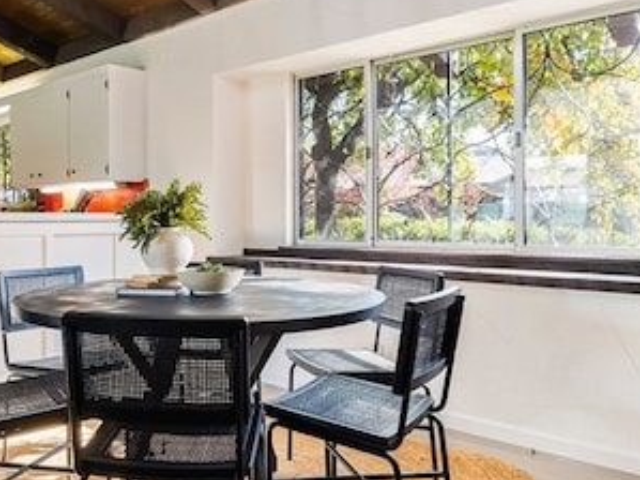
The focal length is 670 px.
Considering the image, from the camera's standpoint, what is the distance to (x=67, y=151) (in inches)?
201

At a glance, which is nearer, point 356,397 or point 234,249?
point 356,397

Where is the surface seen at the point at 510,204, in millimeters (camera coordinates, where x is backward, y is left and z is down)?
(-3666, -973, -190)

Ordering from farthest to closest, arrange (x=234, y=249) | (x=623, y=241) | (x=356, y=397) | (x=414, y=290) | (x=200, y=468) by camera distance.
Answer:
(x=234, y=249), (x=623, y=241), (x=414, y=290), (x=356, y=397), (x=200, y=468)

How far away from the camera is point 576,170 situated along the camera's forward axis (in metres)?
3.44

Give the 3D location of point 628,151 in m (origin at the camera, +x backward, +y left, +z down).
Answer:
(-3.30, -1.40, -0.42)

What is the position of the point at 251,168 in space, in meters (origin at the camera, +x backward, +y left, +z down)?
(-4.74, 0.51, -0.52)

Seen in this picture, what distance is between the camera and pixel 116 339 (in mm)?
1571

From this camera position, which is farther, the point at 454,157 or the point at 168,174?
the point at 168,174

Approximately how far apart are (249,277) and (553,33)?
1960 millimetres

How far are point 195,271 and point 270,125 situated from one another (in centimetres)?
254

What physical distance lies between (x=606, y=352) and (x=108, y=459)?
2200mm

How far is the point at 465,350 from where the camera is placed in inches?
137

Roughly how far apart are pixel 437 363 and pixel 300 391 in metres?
0.46

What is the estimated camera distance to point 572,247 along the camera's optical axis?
347cm

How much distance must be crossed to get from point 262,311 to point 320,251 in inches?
96.2

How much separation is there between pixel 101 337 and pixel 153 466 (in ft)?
1.18

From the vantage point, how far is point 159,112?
15.8ft

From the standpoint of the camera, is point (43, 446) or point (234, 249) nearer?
point (43, 446)

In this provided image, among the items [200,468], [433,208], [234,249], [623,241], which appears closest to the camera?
[200,468]

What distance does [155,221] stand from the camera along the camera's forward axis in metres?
2.37

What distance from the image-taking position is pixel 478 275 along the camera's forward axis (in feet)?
11.1

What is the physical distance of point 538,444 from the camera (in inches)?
127
